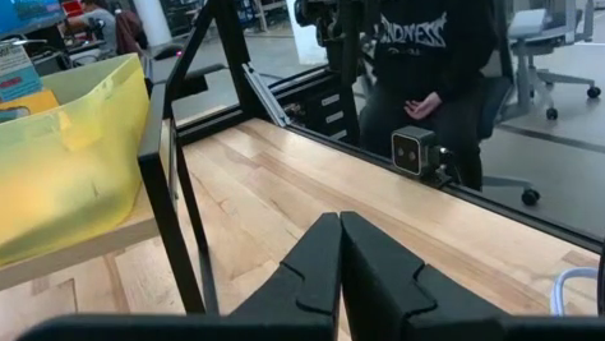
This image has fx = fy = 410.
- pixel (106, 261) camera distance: 0.462 meters
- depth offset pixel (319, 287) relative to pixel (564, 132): -2.118 meters
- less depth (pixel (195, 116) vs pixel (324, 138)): Pixel (324, 138)
